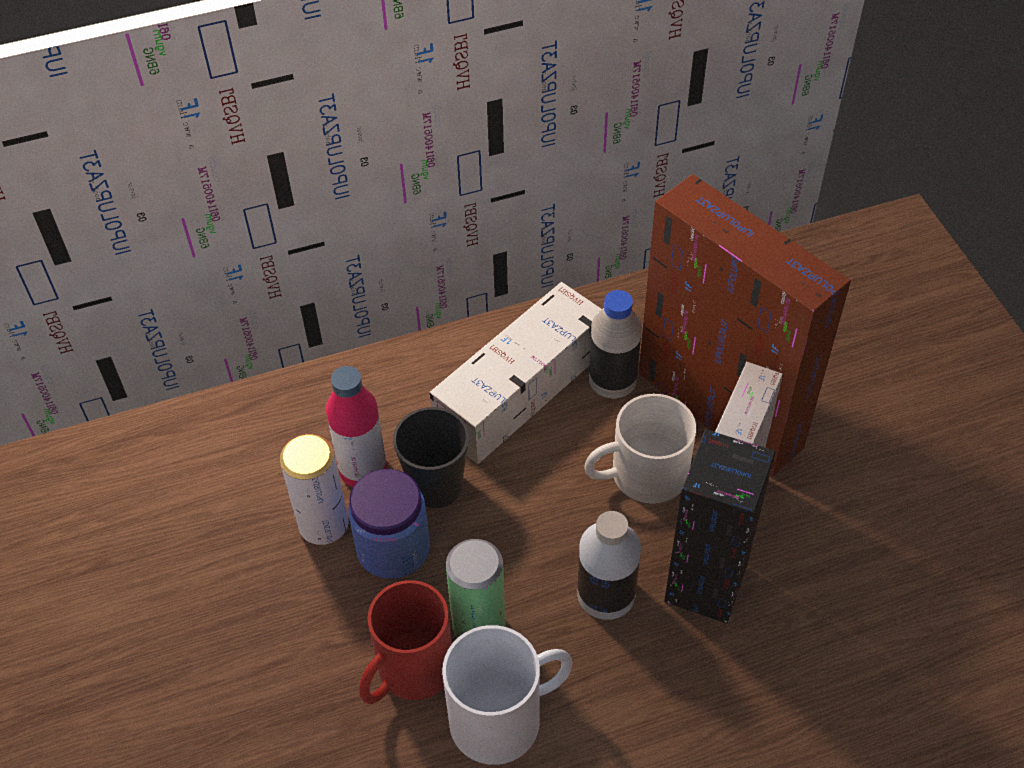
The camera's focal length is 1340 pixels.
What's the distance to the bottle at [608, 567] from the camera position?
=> Roughly 127 centimeters.
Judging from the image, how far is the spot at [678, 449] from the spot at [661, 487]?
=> Roughly 7 centimeters.
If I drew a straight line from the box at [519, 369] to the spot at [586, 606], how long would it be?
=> Roughly 27 centimeters.
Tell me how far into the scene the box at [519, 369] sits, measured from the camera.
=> Roughly 145 centimeters.
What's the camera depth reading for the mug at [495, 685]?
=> Roughly 130 centimeters.
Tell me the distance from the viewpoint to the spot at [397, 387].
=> Roughly 153 centimeters.
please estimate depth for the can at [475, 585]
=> Roughly 122 centimeters.
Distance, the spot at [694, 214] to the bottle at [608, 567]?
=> Roughly 35 centimeters.
